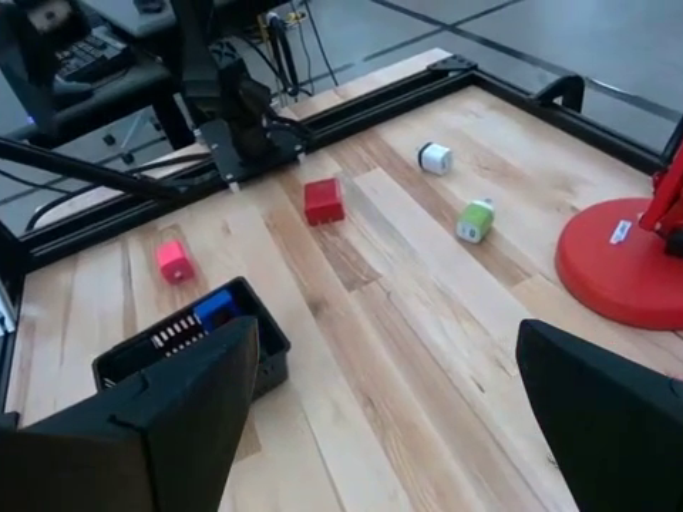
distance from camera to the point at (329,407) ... 39.1 centimeters
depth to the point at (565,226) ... 45.1 centimeters
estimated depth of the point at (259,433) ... 38.7 centimeters
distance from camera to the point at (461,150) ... 62.5 centimeters
